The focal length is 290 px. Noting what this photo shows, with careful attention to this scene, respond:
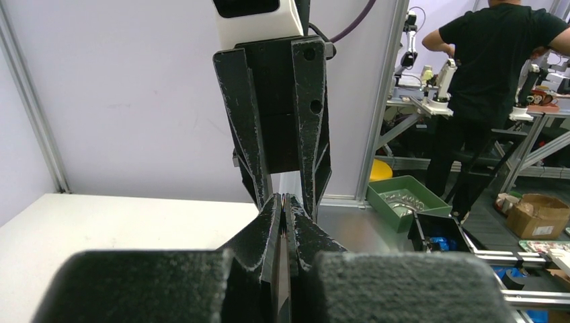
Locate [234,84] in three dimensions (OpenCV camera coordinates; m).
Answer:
(-0.035, -0.052, 0.190)

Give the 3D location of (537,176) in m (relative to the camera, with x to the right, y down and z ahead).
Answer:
(2.276, 0.112, 2.630)

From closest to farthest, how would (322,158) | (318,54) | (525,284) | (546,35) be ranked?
(318,54) < (322,158) < (525,284) < (546,35)

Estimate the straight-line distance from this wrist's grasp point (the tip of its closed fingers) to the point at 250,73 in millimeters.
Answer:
94

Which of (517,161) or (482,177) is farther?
(517,161)

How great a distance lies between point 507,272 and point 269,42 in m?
0.870

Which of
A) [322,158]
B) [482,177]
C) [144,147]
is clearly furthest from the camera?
[482,177]

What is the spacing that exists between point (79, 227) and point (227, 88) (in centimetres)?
85.1

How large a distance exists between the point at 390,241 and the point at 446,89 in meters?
1.405

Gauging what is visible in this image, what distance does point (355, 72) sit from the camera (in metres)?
0.804

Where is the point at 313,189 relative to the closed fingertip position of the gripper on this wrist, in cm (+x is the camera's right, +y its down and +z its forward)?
(1.7, -0.3, 3.2)

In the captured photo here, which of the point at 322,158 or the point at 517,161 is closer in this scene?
the point at 322,158

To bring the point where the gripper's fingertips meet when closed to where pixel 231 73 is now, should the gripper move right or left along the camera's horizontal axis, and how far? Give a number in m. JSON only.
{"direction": "left", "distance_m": 0.036}

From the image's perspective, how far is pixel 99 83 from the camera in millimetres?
832

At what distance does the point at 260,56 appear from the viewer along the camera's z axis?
0.648 feet

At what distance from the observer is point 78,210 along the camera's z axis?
87.0cm

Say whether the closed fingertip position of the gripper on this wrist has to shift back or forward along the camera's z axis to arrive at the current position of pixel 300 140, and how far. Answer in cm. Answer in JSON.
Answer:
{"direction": "forward", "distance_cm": 3.9}

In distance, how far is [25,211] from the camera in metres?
0.853

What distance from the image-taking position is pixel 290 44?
19.4 cm

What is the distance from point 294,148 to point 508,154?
192.2 cm

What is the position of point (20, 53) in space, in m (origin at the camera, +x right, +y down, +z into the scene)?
(-0.736, -0.304, 0.790)

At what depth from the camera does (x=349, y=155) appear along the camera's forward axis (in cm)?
92.9

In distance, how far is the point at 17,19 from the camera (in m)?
0.753

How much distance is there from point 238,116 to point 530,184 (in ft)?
11.360

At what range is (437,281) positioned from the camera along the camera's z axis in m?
0.031

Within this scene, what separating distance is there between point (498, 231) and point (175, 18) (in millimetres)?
2478

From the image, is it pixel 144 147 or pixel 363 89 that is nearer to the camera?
pixel 363 89
